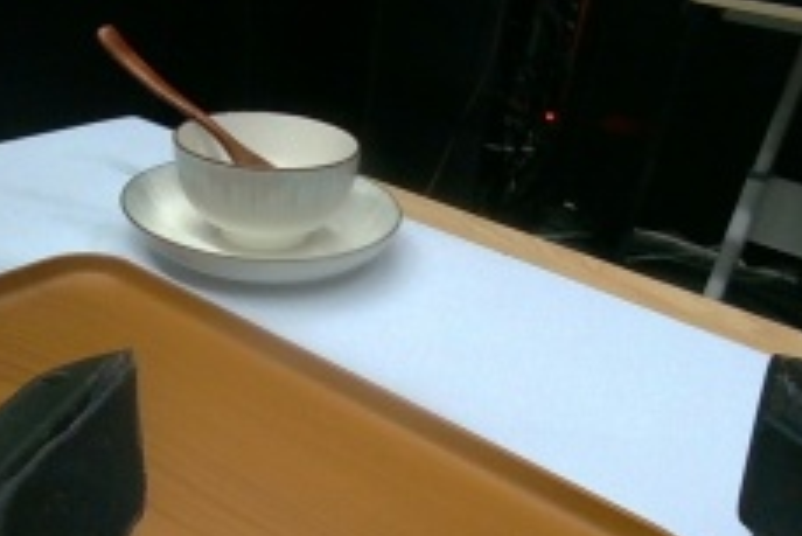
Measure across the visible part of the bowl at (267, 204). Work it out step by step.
True size ≈ 10.1 cm
Opposite edges: (180, 182), (351, 182)
Size in pixels = 351 - 180 = 171 px
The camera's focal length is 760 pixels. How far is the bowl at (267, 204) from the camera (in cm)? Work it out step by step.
Distance from the camera = focal length · true size / size in pixels = 760 · 10.1 / 171 = 44.9 cm
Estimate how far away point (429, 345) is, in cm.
41.7
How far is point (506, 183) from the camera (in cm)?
194.8
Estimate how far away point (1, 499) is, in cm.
6.7
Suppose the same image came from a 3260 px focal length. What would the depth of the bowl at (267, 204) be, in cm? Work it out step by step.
Distance from the camera = focal length · true size / size in pixels = 3260 · 10.1 / 171 = 192.5 cm
